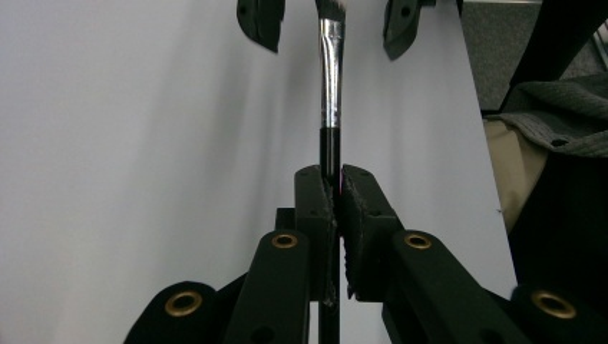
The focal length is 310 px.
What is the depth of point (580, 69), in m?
0.902
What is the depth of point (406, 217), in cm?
20.4
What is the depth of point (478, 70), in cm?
102.3
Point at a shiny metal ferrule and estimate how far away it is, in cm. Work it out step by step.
Pixel: (330, 26)
Endpoints: (331, 20), (331, 126)
Apparent span = 126 − 20 = 106 px
Physical span ≈ 3.4 cm
Distance from the camera = focal length × physical span / apparent span = 310 × 3.4 / 106 = 9.9 cm
